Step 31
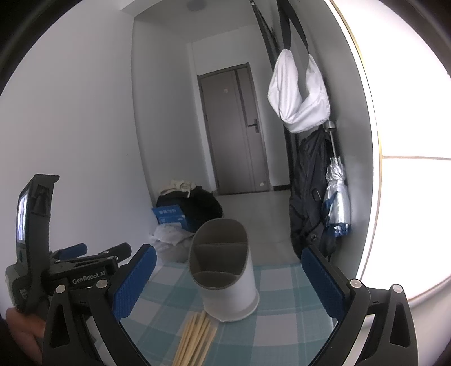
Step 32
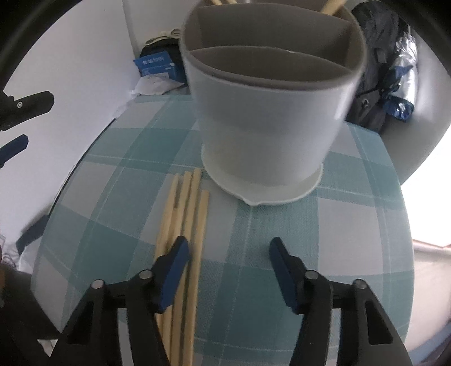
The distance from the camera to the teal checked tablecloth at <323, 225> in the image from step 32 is 13.2 centimetres.
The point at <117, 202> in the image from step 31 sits 104.6 centimetres from the camera.
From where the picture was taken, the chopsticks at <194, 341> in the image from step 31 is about 22.6 centimetres away.
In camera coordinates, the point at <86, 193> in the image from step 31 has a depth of 80.4 centimetres.
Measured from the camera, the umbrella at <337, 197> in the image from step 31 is 40.9 centimetres away.
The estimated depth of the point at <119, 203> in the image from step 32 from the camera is 14.7 centimetres.
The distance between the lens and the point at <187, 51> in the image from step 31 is 211.8 centimetres.
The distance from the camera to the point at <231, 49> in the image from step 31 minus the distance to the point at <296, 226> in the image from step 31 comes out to 147.1 centimetres.
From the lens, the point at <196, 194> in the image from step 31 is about 144.7 centimetres away.
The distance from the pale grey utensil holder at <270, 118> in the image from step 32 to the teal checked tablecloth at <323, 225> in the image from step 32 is 10.6 centimetres.
